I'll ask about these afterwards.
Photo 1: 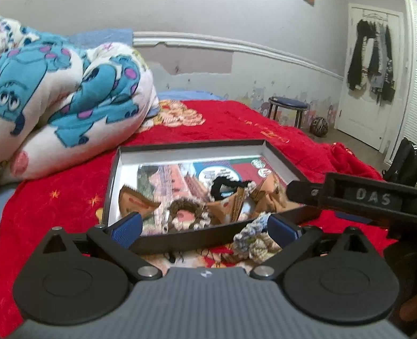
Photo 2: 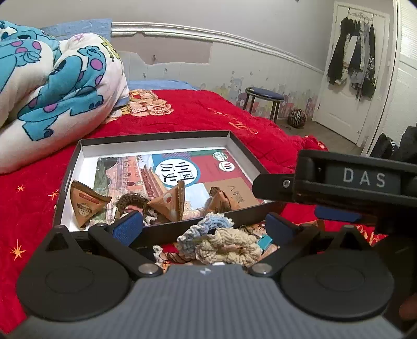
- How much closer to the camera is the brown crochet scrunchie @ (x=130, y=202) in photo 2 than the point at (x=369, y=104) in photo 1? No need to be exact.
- 1708 millimetres
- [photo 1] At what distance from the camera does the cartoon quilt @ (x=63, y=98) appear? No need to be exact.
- 331 millimetres
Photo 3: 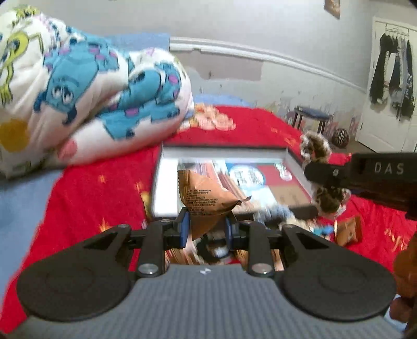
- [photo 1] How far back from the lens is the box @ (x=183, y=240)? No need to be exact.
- 215 millimetres
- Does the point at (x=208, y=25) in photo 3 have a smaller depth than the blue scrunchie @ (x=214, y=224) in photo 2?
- nope
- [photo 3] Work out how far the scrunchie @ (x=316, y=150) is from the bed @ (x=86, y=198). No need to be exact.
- 356 millimetres
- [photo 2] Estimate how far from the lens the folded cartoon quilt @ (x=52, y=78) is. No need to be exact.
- 291 millimetres
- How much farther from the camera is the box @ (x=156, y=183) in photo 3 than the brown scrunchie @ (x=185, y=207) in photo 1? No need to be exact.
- 54 millimetres
